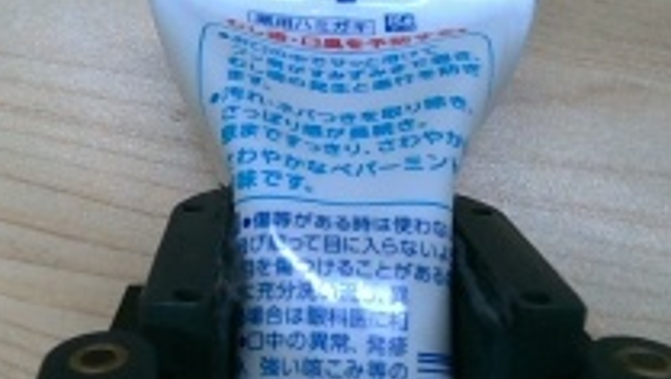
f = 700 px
Please tell me whether the surface at [489, 123] or the white tube located at [335, 158] is farther from the camera.

Of the two, the surface at [489, 123] and the white tube located at [335, 158], the farther is the surface at [489, 123].

How far away does the surface at [560, 136] sit from the point where this was shot, in mm?

The photo places the surface at [560, 136] at a depth of 126 mm.

Along the optical axis, what's the offset from the surface at [284, 358] to the surface at [579, 207], in mm?

The additional distance from the camera to the surface at [579, 207], beyond the surface at [284, 358], is 42 mm.

At what distance from the camera does the surface at [492, 191] appear, in mm?

In this image, the depth of the surface at [492, 191] is roughly 123 mm.

